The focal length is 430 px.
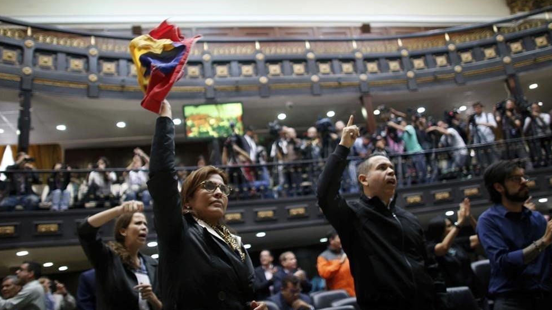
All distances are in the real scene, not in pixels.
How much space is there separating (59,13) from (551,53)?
12645mm

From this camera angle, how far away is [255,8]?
13.1m

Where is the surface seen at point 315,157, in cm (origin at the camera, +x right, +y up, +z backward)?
(76, -5, -819)

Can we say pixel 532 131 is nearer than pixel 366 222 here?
No

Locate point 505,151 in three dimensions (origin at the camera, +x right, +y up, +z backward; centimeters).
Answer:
(441, 7, -834)

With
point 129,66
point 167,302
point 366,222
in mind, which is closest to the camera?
point 167,302

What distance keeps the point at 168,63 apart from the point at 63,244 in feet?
18.3

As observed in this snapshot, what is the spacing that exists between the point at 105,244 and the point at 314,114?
9758 millimetres

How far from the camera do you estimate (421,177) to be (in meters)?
8.19

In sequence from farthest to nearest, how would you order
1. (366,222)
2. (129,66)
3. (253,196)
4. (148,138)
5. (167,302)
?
1. (148,138)
2. (129,66)
3. (253,196)
4. (366,222)
5. (167,302)

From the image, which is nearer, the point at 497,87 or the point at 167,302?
the point at 167,302

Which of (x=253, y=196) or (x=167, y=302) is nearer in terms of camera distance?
(x=167, y=302)

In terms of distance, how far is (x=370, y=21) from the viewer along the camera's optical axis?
13.5 metres

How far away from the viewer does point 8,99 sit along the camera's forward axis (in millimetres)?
8888

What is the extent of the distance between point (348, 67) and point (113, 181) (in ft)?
20.7

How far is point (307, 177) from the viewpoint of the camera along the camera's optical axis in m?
8.04

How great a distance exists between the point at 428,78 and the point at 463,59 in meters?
1.10

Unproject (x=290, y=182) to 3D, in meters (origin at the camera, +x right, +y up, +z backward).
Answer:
(0.27, -0.51, -7.99)

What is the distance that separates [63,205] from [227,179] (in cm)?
569

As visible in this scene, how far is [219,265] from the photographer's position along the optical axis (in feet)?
5.22

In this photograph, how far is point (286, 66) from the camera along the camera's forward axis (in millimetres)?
10550

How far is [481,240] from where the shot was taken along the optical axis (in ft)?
8.57

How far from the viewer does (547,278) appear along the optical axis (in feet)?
7.93
